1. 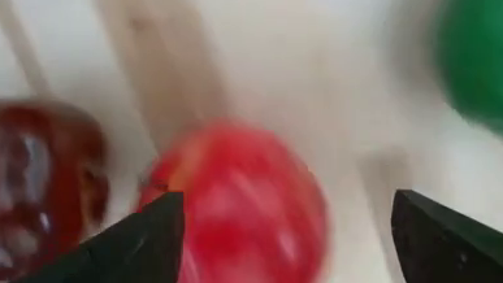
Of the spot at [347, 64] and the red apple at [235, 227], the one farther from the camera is the spot at [347, 64].
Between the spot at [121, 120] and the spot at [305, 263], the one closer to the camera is the spot at [305, 263].
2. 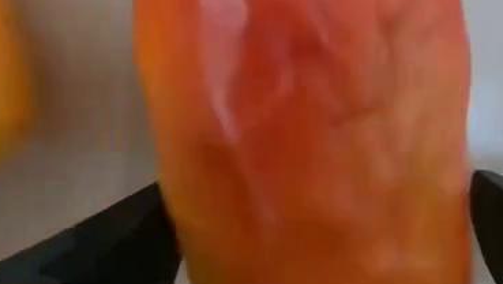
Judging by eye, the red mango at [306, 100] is 0.078 m from the camera.
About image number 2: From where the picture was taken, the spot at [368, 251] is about 0.082 m away.
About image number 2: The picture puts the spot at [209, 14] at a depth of 0.077 m.
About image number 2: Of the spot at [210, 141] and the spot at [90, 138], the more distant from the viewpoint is the spot at [90, 138].
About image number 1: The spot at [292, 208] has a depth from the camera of 0.159 m.
